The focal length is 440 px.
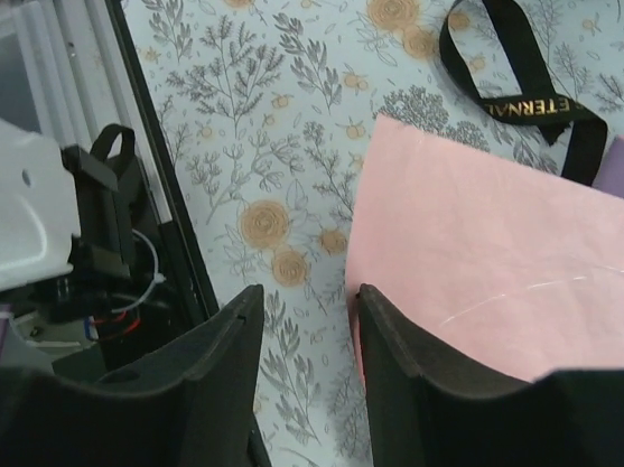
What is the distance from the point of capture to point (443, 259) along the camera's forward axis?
18.2 cm

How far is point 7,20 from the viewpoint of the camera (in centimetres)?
42.4

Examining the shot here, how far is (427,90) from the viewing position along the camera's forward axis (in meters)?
0.363

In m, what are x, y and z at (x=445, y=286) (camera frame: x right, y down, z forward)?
(0.055, 0.022, 0.182)

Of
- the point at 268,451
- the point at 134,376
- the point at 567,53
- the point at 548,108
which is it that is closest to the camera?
the point at 134,376

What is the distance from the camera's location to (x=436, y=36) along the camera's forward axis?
375 mm

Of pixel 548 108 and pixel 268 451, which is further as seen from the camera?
pixel 548 108

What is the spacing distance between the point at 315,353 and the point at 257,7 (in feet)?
1.008

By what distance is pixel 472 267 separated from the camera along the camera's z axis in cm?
18.4

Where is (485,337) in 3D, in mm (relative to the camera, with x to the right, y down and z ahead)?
(74, 44, 185)

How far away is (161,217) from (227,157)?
2.90 inches

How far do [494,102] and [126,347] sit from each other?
340 millimetres

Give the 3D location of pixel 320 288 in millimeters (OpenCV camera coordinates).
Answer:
(7, 41, 333)

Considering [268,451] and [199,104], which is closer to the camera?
[268,451]

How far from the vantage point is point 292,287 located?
1.100ft

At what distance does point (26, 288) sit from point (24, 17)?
1.104 ft

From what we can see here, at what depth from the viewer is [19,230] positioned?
17.8 centimetres

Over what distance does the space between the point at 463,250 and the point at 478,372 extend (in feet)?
0.374

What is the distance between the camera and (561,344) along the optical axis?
0.190 meters

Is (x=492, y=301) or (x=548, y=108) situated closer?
(x=492, y=301)

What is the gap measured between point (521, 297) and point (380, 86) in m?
0.237

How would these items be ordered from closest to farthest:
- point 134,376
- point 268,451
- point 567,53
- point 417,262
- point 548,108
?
point 134,376 < point 417,262 < point 268,451 < point 548,108 < point 567,53

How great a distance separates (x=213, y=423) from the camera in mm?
78
